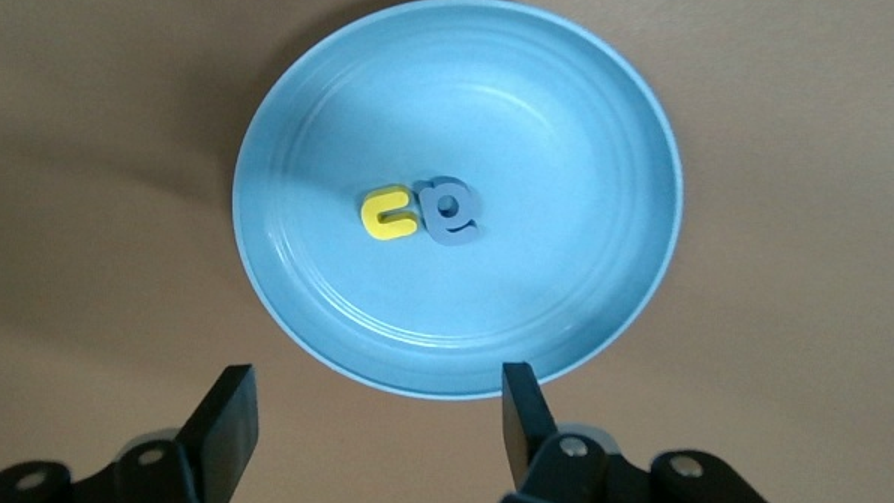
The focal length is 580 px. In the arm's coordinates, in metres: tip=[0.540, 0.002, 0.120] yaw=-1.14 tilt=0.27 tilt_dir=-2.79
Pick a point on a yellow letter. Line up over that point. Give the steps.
Yellow letter: pixel (392, 198)
Where the gripper would land: (395, 208)
Offset right in the picture ~ -0.002 m
Offset up in the picture ~ 0.005 m
Picture right, in the arm's axes = (cos(yaw), sin(yaw)) = (cos(-1.14), sin(-1.14)) = (0.418, -0.909)
Picture up, in the arm's axes = (-sin(yaw), cos(yaw)) = (0.909, 0.418)
Move = offset right * picture right + offset up * picture up = -0.002 * (0.418, -0.909) + 0.005 * (0.909, 0.418) = (0.004, 0.004) m
New position = tip + move = (0.540, 0.002) + (0.004, 0.004) = (0.544, 0.006) m
Distance to move = sqrt(0.004**2 + 0.004**2) = 0.006 m
Lined up before moving (within 0.02 m)? 0.006 < 0.02, so yes
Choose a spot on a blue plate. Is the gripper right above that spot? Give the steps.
Blue plate: pixel (495, 95)
Where the gripper would land: (395, 208)
Offset right in the picture ~ 0.044 m
Offset up in the picture ~ 0.052 m
Picture right, in the arm's axes = (cos(yaw), sin(yaw)) = (cos(-1.14), sin(-1.14)) = (0.418, -0.909)
Picture up, in the arm's axes = (-sin(yaw), cos(yaw)) = (0.909, 0.418)
Move = offset right * picture right + offset up * picture up = 0.044 * (0.418, -0.909) + 0.052 * (0.909, 0.418) = (0.066, -0.018) m
New position = tip + move = (0.540, 0.002) + (0.066, -0.018) = (0.606, -0.016) m
Distance to move = sqrt(0.066**2 + (-0.018)**2) = 0.068 m
Lined up (within 0.02 m)? 0.068 >= 0.02, so no
